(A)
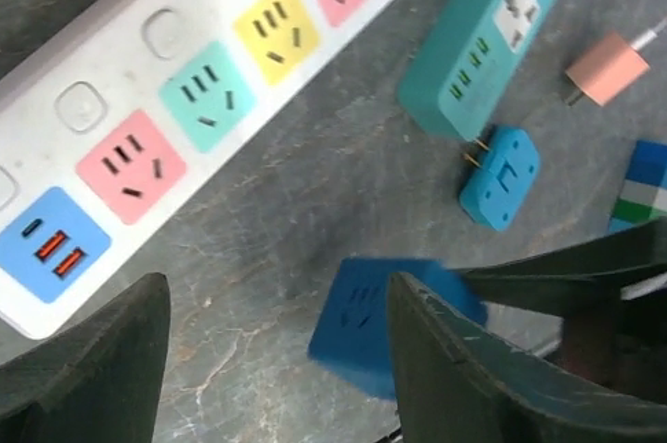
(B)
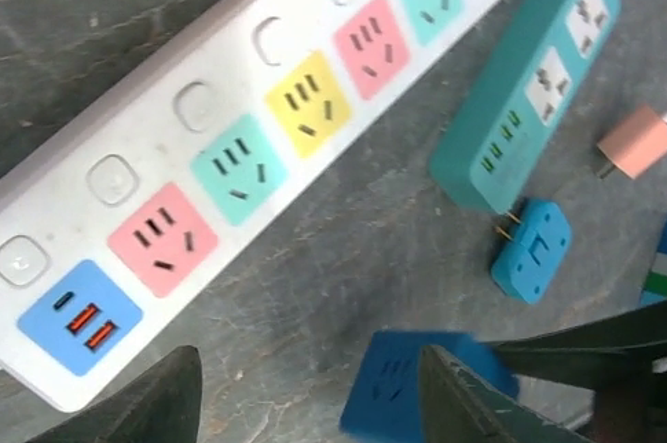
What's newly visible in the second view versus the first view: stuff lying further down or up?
up
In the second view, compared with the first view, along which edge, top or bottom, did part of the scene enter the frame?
top
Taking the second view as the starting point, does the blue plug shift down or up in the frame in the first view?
up
